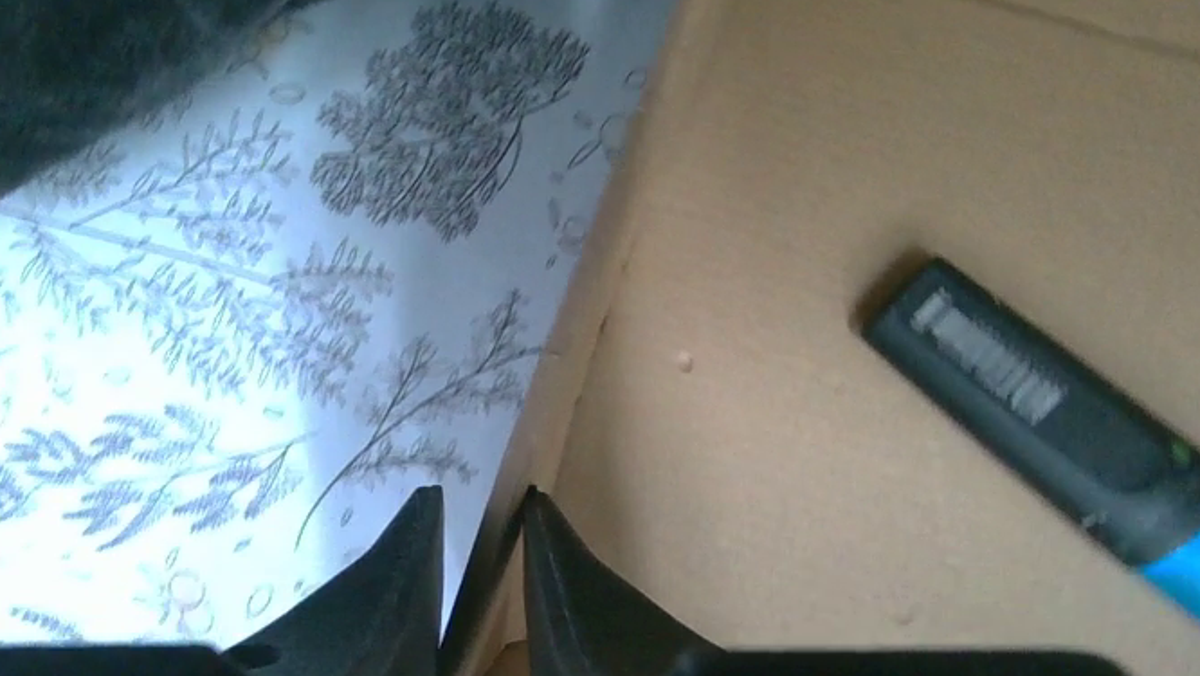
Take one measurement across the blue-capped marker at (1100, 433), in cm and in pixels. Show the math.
Actual size ≈ 2.6 cm
Edge pixels: (1050, 500), (1128, 397)
Size in pixels = √((1128 − 1050)² + (500 − 397)²) = 129 px
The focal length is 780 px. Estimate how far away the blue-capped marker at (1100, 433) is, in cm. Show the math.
Depth = focal length × actual size / size in pixels = 780 × 2.6 / 129 = 15.7 cm
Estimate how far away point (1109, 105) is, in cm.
16.8
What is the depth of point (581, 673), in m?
0.067
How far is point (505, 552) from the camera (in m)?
0.143
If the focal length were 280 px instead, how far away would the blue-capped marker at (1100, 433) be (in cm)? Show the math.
Depth = focal length × actual size / size in pixels = 280 × 2.6 / 129 = 5.6 cm
